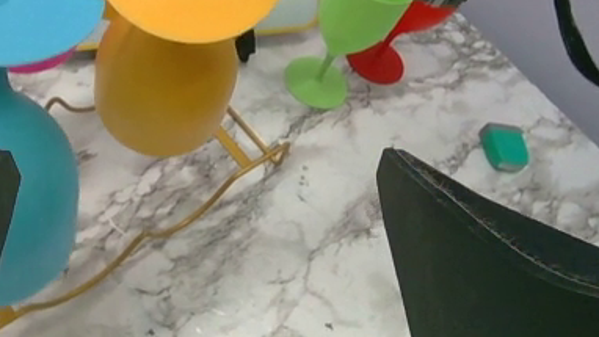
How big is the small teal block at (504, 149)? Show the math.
Physical size: about 5.4 cm
Endpoints: (499, 125), (510, 171)
Size in pixels = sqrt((510 - 499)^2 + (171 - 125)^2) = 47 px
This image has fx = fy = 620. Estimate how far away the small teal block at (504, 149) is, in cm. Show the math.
Distance = focal length * physical size / size in pixels = 620 * 5.4 / 47 = 71.2 cm
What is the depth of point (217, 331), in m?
0.498
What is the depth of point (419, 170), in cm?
12.5
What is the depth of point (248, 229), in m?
0.563
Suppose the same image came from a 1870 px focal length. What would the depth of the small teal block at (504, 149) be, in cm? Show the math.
Distance = focal length * physical size / size in pixels = 1870 * 5.4 / 47 = 214.9 cm
